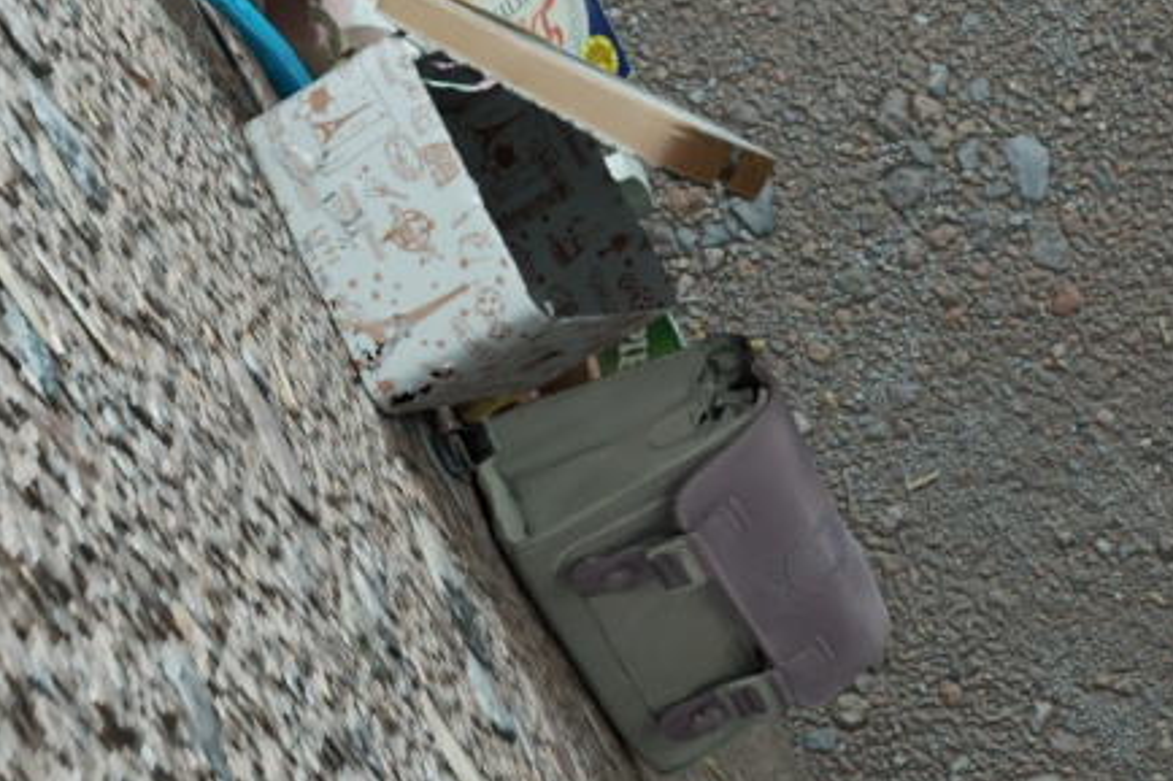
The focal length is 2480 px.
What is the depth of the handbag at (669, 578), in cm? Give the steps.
Opposite edges: (593, 379), (767, 716)
Physical size ~ 17.7 cm
Apparent size = sqrt((767 - 593)**2 + (716 - 379)**2) = 379 px
Distance from the camera = focal length * physical size / apparent size = 2480 * 17.7 / 379 = 115.8 cm
